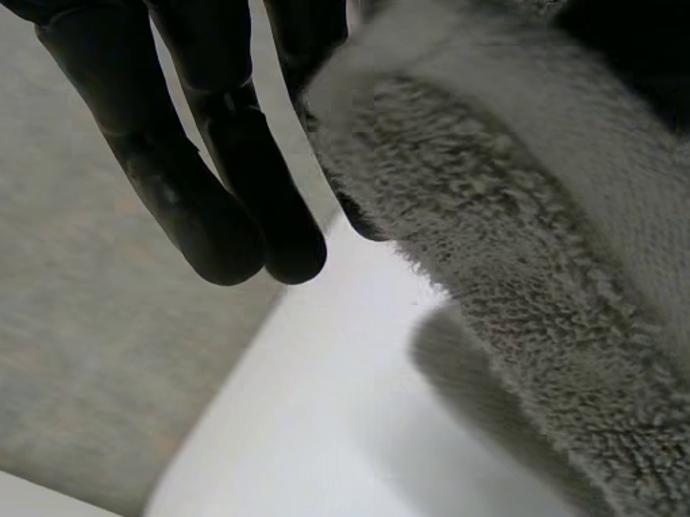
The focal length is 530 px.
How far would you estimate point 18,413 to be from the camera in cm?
54.4

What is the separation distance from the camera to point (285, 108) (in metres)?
0.619

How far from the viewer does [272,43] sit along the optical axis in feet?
1.995

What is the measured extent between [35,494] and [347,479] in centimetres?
37.1

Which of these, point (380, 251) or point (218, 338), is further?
point (218, 338)

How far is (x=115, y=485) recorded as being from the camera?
0.586 metres

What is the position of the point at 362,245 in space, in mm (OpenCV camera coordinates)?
(18, -13, 546)

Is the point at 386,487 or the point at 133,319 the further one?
the point at 133,319

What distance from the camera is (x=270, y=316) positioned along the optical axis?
628 mm

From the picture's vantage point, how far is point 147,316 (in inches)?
22.94

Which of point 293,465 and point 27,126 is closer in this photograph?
point 293,465

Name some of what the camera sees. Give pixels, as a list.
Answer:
- towel [550,258]

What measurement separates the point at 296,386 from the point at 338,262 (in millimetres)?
151

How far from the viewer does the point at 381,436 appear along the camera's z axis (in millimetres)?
340

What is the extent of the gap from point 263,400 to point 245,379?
0.243ft

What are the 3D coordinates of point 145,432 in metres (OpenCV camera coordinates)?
(-0.223, 0.195, 0.592)

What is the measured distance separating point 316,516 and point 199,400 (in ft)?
1.009

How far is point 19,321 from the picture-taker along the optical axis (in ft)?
1.763
